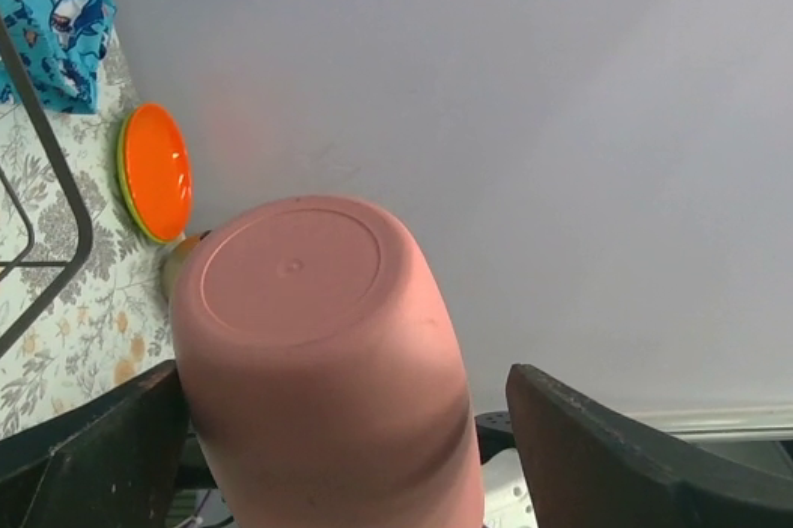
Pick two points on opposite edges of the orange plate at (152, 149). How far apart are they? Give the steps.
Physical size: about 14.9 cm
Edges: (138, 107), (177, 237)
Size in the image = sqrt((177 - 138)^2 + (237 - 107)^2) = 136 px
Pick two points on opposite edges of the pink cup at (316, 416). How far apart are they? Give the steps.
Physical size: about 6.2 cm
Edges: (204, 454), (463, 368)
Size in the image = sqrt((463 - 204)^2 + (454 - 368)^2) = 273 px
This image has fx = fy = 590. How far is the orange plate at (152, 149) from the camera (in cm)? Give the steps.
Distance from the camera = focal length * physical size / size in the image = 590 * 14.9 / 136 = 64.6 cm
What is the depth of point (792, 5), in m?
0.61
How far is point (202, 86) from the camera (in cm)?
70.8
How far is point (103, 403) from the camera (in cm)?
10.9
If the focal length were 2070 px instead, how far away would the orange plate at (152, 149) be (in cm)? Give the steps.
Distance from the camera = focal length * physical size / size in the image = 2070 * 14.9 / 136 = 226.8 cm
